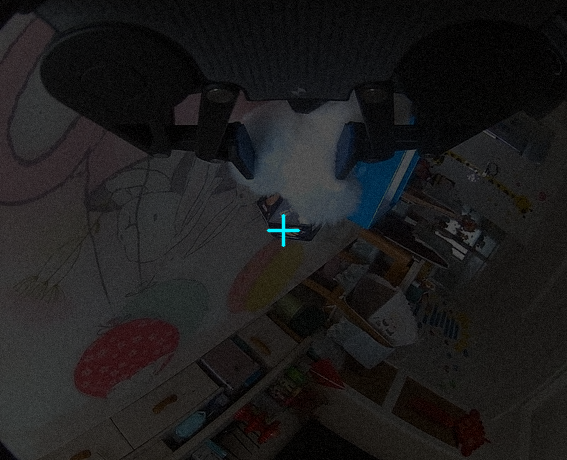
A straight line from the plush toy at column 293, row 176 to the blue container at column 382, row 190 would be 0.18 m long.
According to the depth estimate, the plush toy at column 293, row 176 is 0.13 m from the camera.
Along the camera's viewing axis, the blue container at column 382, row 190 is 0.28 m out.
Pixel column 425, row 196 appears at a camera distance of 2.05 m.
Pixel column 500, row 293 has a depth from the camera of 2.90 m.
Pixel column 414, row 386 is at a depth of 1.68 m.
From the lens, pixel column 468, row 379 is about 1.84 m away.
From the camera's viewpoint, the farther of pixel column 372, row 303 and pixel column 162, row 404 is pixel column 372, row 303.
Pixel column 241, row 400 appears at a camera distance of 1.05 m.
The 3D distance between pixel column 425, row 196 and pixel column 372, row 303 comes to 1.07 m.
